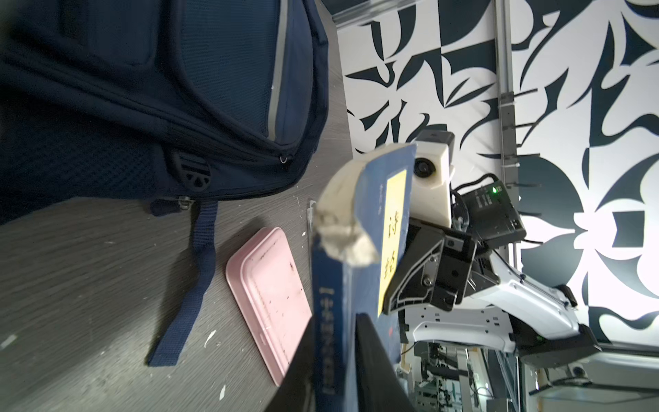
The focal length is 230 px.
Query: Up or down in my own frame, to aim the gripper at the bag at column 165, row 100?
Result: Up.
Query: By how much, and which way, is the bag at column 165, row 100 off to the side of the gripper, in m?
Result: Left 0.121 m.
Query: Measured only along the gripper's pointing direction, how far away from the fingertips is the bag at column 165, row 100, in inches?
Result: About 4.6 in.
